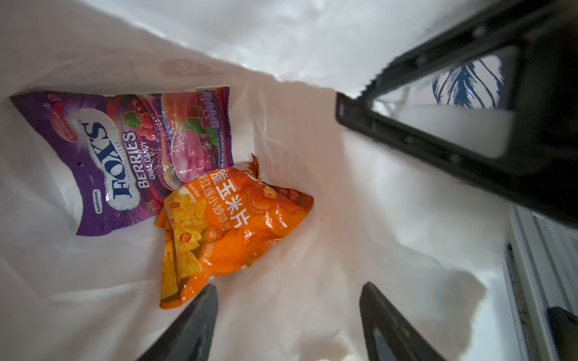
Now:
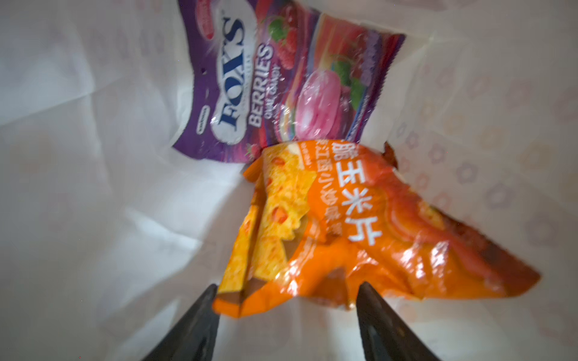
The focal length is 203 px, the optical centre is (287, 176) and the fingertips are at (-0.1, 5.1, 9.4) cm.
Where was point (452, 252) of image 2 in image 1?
[281, 206]
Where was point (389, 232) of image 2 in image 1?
[253, 213]
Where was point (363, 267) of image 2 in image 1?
[250, 238]
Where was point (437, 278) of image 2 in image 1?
[282, 222]
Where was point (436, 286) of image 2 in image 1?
[283, 226]
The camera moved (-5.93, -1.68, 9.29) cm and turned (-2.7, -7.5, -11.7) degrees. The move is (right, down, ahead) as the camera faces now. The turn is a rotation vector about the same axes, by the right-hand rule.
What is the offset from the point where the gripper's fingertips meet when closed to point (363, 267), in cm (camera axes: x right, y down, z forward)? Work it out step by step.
Match in image 1: (250, 238)
Lens distortion: small
With the camera's turn undone = (250, 238) rotated by (2.7, 7.5, 11.7) degrees = (267, 221)
Disparity in x = 267 − 363 = -96 px
Pixels from centre = 267 − 287 = -20 px
Depth = (focal length × move right − pixels from centre × move ahead) ÷ disparity = (203 × (-5.93) − (-20) × 9.29) ÷ (-96) = (-1203.79 − (-185.8)) ÷ (-96) = -1017.99 ÷ (-96) = 10.6 cm
Right of the camera ≈ 3.9 cm
Down from the camera ≈ 4.4 cm
Offset = (right, down, depth) − fingertips = (3.9, 4.4, 10.6) − (-0.1, 5.1, 9.4) = (4.0, -0.7, 1.2) cm
Between the fingers? maybe
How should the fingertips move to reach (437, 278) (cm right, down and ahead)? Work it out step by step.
Match in image 1: (282, 222)
Lens distortion: small
With the camera's turn undone = (282, 222) rotated by (2.7, 7.5, 11.7) degrees = (300, 213)
Disparity in x = 300 − 437 = -137 px
Pixels from centre = 300 − 287 = 13 px
Depth = (focal length × move right − pixels from centre × move ahead) ÷ disparity = (203 × (-5.93) − 13 × 9.29) ÷ (-137) = (-1203.79 − 120.77) ÷ (-137) = -1324.56 ÷ (-137) = 9.7 cm
Right of the camera ≈ 7.1 cm
Down from the camera ≈ 4.6 cm
Offset = (right, down, depth) − fingertips = (7.1, 4.6, 9.7) − (-0.1, 5.1, 9.4) = (7.2, -0.5, 0.3) cm
Between the fingers? no
